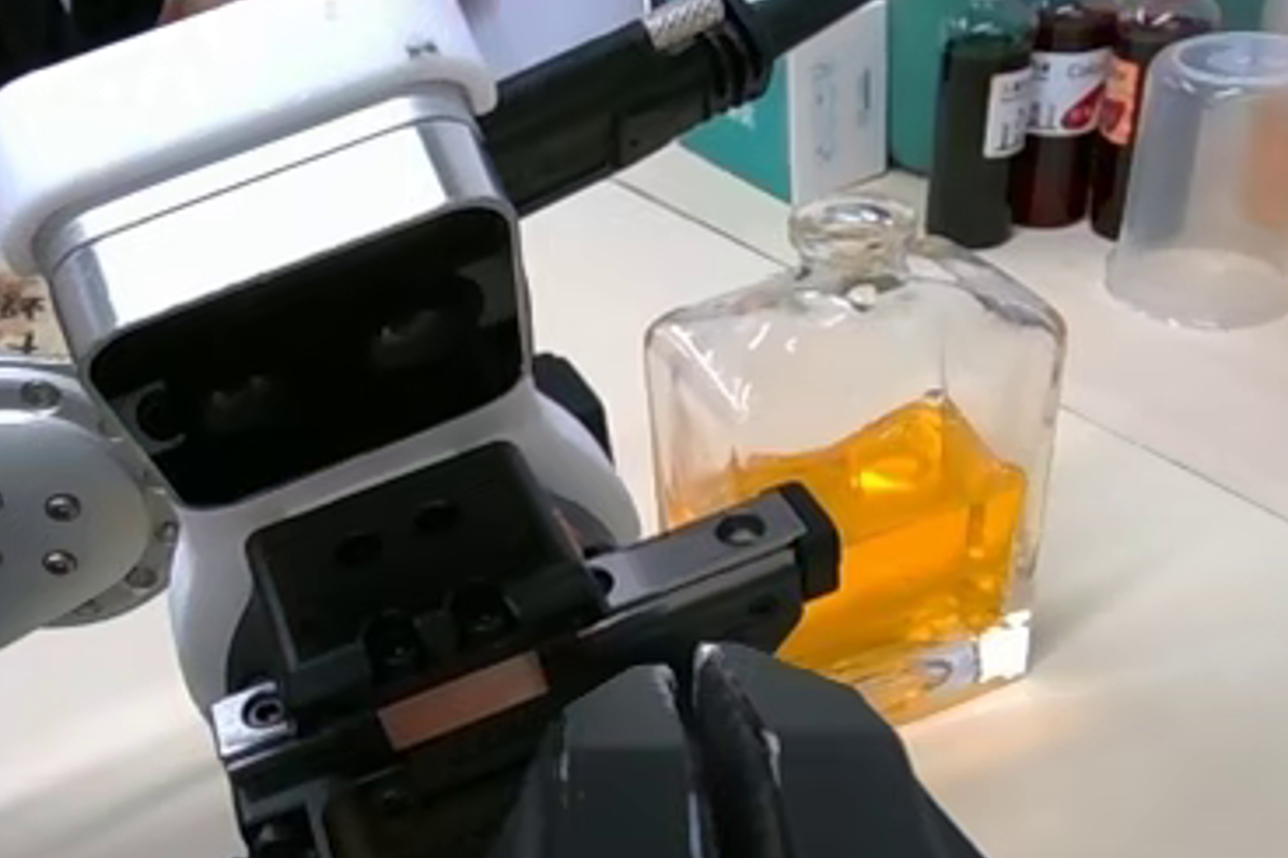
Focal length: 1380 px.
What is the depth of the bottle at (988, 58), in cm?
55.5
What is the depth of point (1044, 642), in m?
0.403
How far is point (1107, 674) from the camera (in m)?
0.389
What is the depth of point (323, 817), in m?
0.141
